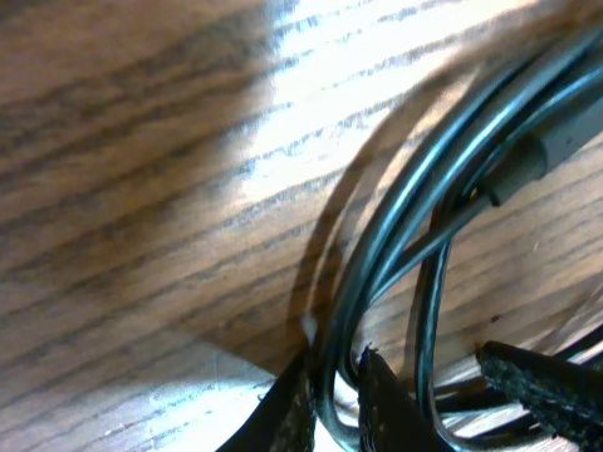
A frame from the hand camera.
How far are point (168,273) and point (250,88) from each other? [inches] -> About 1.4 in
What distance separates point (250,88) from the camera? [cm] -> About 6.5 cm
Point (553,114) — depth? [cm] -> About 7.4 cm
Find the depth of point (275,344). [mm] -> About 90 mm
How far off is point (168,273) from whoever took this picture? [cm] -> About 7.5 cm
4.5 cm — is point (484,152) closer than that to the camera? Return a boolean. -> False
